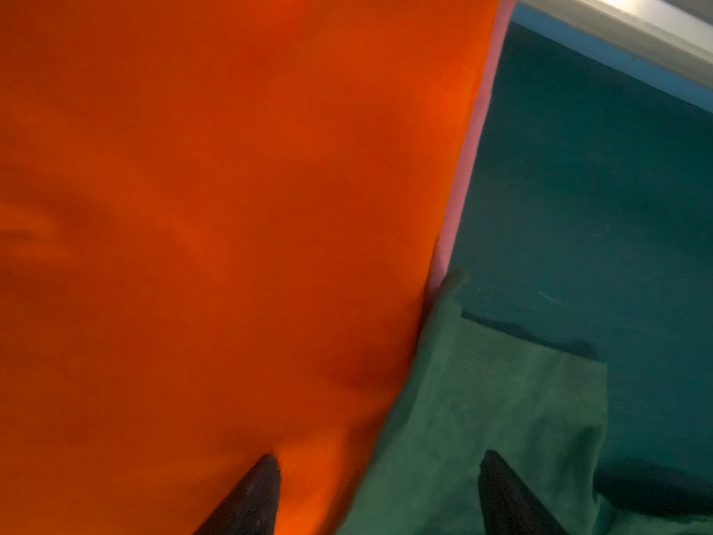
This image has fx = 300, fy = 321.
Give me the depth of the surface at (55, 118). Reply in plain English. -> By my estimate, the surface at (55, 118) is 3.6 inches from the camera.
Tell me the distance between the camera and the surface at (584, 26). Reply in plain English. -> By my estimate, the surface at (584, 26) is 7.1 inches from the camera.
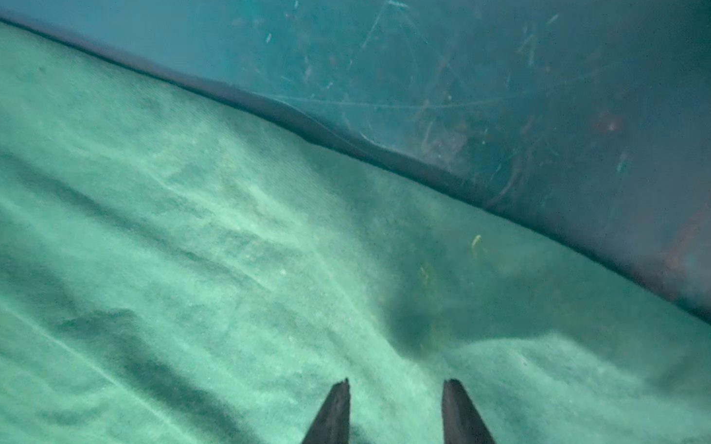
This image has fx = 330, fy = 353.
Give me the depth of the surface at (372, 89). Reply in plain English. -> By my estimate, the surface at (372, 89) is 4.4 inches from the camera.
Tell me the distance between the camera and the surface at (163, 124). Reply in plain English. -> By my estimate, the surface at (163, 124) is 5.5 inches from the camera.
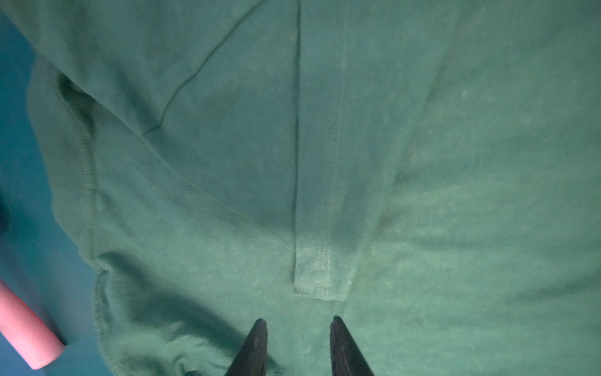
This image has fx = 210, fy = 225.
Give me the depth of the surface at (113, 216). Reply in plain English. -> By my estimate, the surface at (113, 216) is 6.7 inches from the camera.
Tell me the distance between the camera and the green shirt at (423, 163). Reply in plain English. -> By my estimate, the green shirt at (423, 163) is 4.5 inches from the camera.
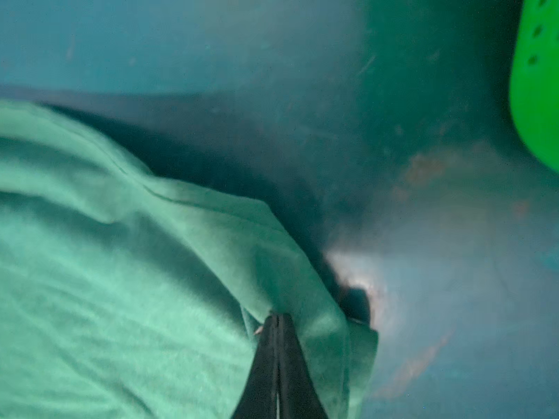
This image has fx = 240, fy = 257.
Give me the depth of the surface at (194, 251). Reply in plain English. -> By my estimate, the surface at (194, 251) is 4.6 inches from the camera.
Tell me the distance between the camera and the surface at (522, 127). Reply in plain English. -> By my estimate, the surface at (522, 127) is 3.2 inches from the camera.
